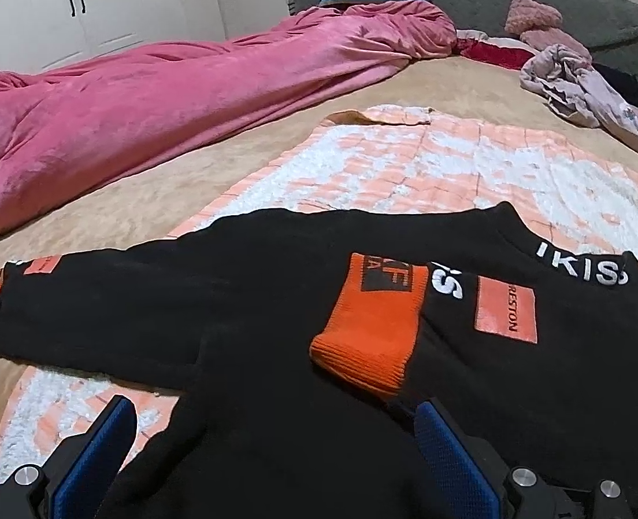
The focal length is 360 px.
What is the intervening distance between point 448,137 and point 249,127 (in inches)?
12.67

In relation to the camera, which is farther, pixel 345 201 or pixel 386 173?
pixel 386 173

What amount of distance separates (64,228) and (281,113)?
1.350 feet

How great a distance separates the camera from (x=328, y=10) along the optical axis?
4.189ft

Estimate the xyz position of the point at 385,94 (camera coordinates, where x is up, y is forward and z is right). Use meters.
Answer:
(0.356, 0.699, 0.150)

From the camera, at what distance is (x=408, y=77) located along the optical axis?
857 millimetres

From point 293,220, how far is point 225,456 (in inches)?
6.98

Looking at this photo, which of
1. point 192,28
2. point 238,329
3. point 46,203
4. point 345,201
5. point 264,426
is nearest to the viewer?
point 264,426

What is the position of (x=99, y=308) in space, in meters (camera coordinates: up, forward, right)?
(-0.033, 0.225, -0.162)

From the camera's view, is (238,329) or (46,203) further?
(46,203)

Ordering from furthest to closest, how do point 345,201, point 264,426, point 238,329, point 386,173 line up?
point 386,173
point 345,201
point 238,329
point 264,426

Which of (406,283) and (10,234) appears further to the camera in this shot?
(10,234)

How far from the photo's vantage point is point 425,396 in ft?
0.484

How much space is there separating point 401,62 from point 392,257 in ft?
3.238

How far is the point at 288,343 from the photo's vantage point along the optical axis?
185mm

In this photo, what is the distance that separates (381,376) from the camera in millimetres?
159

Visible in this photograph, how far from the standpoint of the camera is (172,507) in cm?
11.8

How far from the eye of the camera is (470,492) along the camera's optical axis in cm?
6.7

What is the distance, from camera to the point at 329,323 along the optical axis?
0.197m

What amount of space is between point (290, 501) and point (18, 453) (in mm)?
191

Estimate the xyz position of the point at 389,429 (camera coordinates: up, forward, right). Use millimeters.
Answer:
(-77, 149, 35)

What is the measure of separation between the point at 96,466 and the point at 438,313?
0.179 m

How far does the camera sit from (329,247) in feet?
0.803
